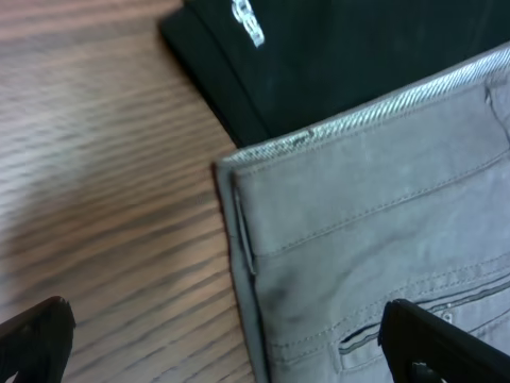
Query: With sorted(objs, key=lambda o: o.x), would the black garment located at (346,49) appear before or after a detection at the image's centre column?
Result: After
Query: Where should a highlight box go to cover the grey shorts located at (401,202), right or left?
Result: Right
